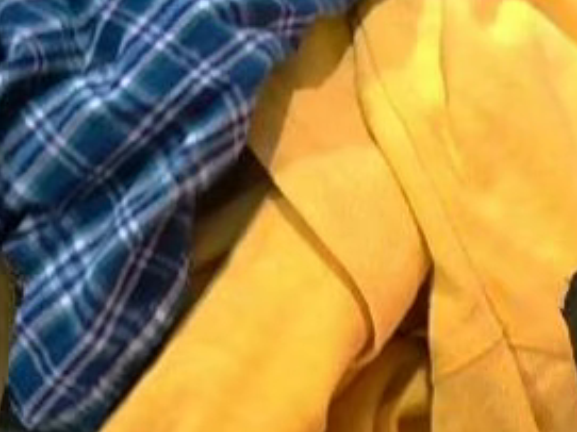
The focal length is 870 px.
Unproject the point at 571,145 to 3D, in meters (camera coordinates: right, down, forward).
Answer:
(0.074, -0.018, 0.230)

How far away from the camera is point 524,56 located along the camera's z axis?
0.241 m

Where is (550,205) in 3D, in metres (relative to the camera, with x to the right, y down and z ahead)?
(0.067, -0.003, 0.223)

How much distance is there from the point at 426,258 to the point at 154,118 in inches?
3.00

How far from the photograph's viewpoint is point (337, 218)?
21.7 centimetres

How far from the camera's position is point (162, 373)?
20.8 centimetres

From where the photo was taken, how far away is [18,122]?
21.9 cm

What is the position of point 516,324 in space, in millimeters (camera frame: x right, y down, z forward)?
(56, 27, 214)

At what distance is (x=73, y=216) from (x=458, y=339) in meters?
0.100

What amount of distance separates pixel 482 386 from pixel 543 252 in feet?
0.124

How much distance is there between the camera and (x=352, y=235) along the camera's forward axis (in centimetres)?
21.5

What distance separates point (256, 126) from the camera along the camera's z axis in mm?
234

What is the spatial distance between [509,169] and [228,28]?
3.16 inches

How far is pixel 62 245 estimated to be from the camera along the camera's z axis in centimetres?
21.6

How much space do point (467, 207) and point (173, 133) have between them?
0.250ft

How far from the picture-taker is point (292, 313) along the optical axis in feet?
0.691

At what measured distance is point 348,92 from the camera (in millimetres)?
246

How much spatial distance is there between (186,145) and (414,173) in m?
0.059
